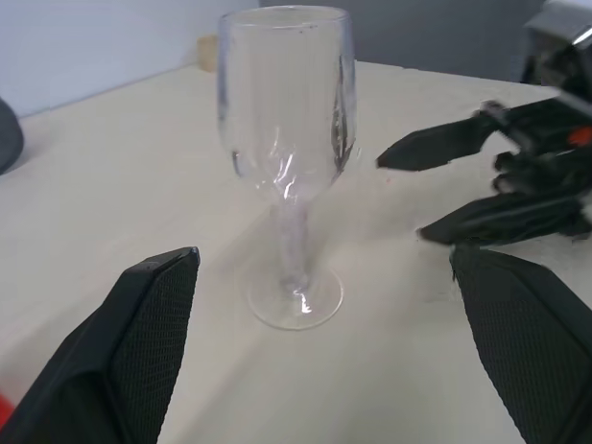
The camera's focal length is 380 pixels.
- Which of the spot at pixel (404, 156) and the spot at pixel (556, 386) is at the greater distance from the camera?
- The spot at pixel (404, 156)
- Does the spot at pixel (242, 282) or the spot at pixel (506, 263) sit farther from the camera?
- The spot at pixel (242, 282)
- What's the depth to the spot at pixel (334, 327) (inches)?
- 9.5 inches
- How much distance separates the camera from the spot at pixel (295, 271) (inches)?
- 10.3 inches
